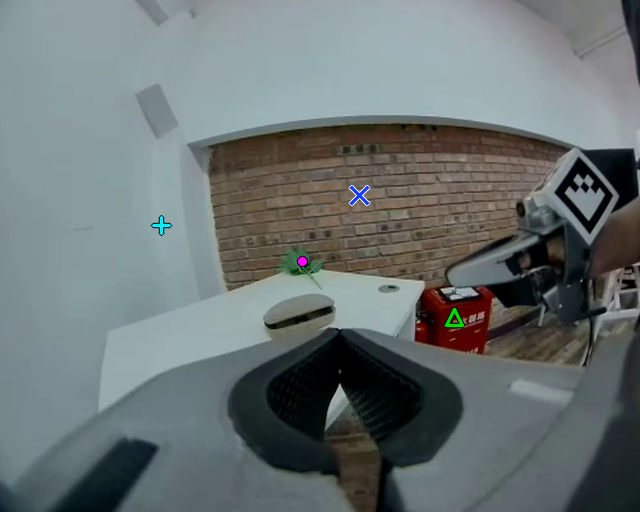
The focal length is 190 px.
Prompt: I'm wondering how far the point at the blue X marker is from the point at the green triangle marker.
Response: 30.5 in

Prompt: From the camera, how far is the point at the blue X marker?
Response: 35.9 in

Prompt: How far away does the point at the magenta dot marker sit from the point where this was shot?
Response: 32.6 in

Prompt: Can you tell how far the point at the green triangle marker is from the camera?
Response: 32.0 in

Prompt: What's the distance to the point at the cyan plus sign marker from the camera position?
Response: 29.7 in

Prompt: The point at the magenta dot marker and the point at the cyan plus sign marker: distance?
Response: 26.4 in

